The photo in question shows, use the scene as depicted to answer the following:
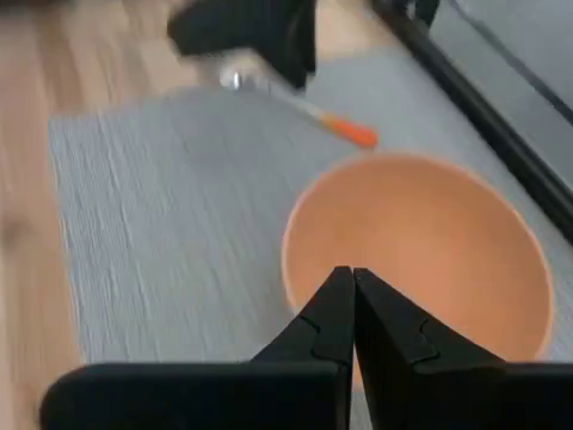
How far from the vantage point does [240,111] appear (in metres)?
0.375

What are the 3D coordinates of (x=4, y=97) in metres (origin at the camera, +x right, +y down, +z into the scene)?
(-0.264, -0.111, 0.382)

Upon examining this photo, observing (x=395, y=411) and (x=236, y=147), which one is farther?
(x=236, y=147)

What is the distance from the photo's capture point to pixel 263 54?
1.023 feet

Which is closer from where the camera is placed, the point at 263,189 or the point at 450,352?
the point at 450,352

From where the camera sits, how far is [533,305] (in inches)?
8.49

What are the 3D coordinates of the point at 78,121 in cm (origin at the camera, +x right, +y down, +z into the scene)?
(-18.9, -8.5, 36.7)

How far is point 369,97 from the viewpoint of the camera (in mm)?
384

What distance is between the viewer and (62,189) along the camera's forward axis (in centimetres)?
32.2

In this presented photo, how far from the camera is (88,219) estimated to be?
0.304 m

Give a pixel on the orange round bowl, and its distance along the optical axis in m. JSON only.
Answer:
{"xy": [418, 263], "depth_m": 0.284}

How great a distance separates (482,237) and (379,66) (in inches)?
9.33

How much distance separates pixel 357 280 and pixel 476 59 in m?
2.178

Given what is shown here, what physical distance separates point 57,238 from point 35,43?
10.22 inches

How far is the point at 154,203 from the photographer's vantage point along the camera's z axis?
0.311 meters

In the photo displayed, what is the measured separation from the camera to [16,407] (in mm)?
230

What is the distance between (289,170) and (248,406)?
305 millimetres

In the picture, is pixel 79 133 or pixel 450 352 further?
pixel 79 133
